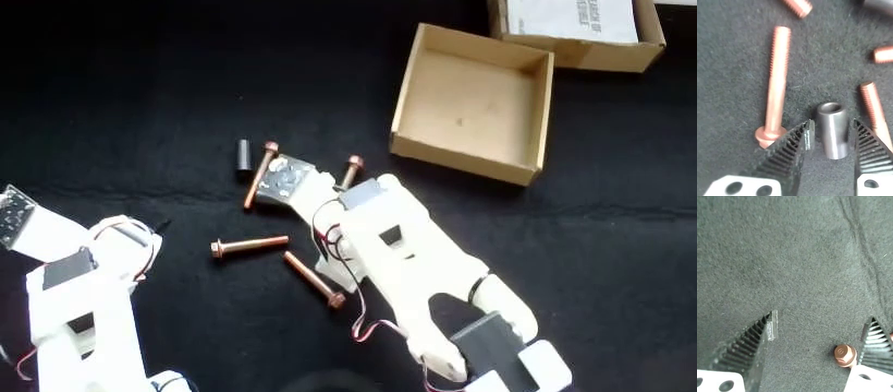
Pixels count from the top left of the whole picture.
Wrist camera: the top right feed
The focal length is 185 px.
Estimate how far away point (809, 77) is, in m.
0.130
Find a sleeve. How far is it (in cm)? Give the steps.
Location: (832, 139)
Opposite edges: (829, 102), (841, 158)
Span in the image = √((841 − 829)² + (158 − 102)²) = 57 px
Real span ≈ 3.9 cm
Distance from the camera = focal length × real span / span in the image = 185 × 3.9 / 57 = 12.7 cm
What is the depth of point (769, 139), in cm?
13.5
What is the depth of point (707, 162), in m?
0.153
